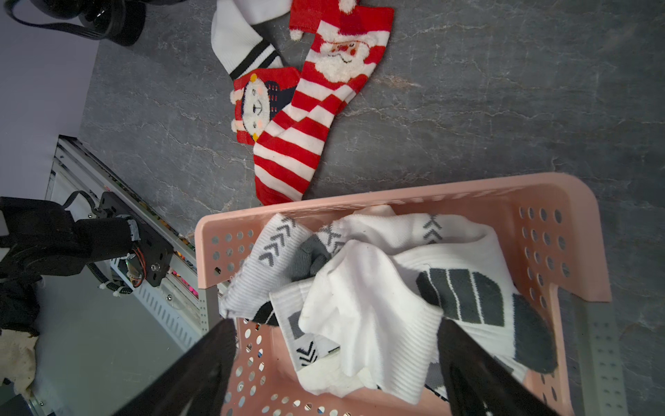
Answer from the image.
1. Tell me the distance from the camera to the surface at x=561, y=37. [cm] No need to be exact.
Approx. 19 cm
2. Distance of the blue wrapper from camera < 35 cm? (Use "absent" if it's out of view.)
absent
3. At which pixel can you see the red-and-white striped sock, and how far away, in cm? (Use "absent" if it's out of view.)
x=309, y=118, 25 cm
